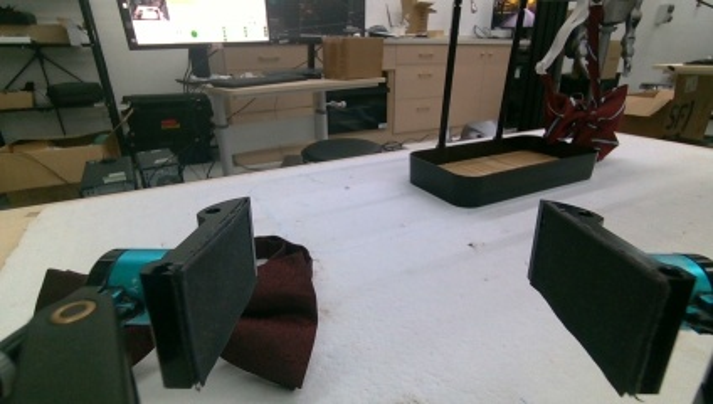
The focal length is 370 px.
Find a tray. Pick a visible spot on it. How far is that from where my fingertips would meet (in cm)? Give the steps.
Where the fingertips would meet: pixel (387, 226), depth ≈ 11.4 cm
Tray: pixel (543, 167), depth ≈ 35.5 cm
Forward = object depth - fingertip depth = 35.5 - 11.4 = 24.1 cm
Right of the fingertips ≈ 17.3 cm
Down from the fingertips ≈ -4.1 cm
Straight-line distance = √(forward² + right² + down²) = √(24.1² + 17.3² + (-4.1)²) = 29.9 cm
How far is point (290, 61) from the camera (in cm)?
242.2
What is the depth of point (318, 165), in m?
0.455
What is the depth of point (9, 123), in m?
2.270
